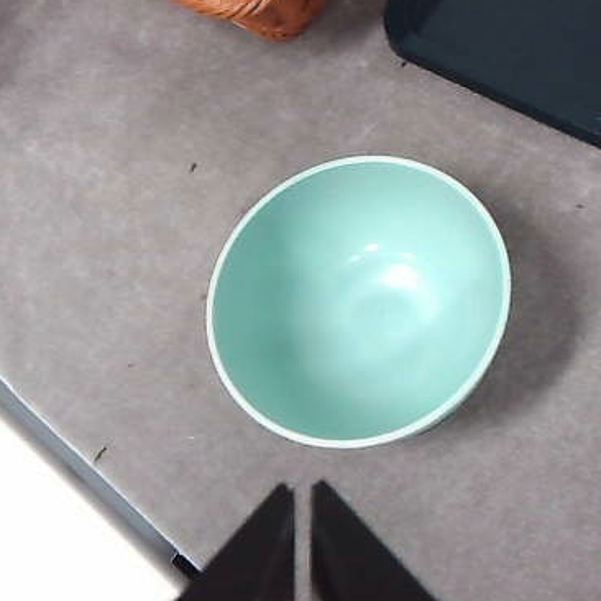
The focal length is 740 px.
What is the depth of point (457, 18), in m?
0.368
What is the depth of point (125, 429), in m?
0.361
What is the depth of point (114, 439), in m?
0.361
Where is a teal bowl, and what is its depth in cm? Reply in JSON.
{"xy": [357, 311], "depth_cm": 33.9}
